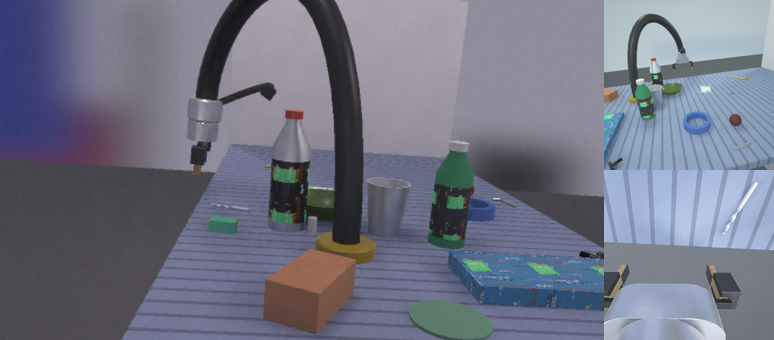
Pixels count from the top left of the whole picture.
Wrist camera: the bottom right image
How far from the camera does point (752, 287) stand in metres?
1.627

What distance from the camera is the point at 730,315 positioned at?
1.895 metres

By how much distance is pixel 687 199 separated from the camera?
19.1cm

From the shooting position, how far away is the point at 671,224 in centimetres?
20.9

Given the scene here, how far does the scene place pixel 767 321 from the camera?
2002mm

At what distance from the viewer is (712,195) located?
192mm

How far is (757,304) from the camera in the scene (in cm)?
179.7
